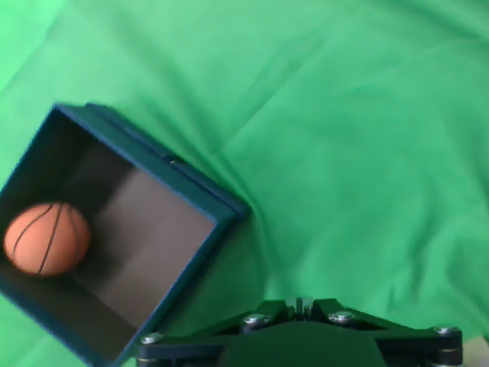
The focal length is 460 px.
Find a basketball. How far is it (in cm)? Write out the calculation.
Position in the image: (46, 238)
Edge pixels: (46, 203), (46, 275)
Size in pixels = 275 − 203 = 72 px
Actual size ≈ 5.8 cm
Depth = focal length × actual size / size in pixels = 460 × 5.8 / 72 = 37.1 cm
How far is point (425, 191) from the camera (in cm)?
38.4
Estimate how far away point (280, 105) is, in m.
0.401
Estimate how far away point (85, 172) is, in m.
0.419
